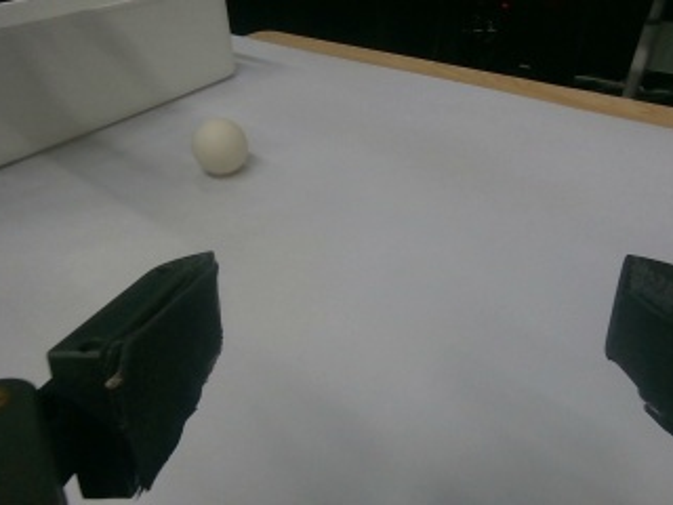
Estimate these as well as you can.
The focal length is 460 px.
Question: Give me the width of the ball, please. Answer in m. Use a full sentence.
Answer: To grasp the ball, the gripper must open about 0.038 m.

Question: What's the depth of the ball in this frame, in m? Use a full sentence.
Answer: Seen from the camera, the ball lies at a depth of 0.315 m.

